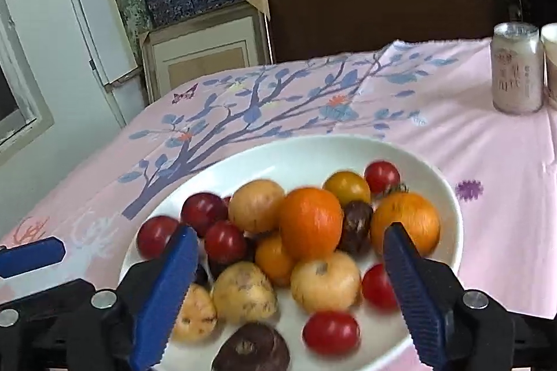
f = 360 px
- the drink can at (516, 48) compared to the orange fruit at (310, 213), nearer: the orange fruit
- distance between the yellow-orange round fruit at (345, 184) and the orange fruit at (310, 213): 7.1 centimeters
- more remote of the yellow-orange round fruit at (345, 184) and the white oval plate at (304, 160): the white oval plate
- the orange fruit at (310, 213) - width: 3.7 centimeters
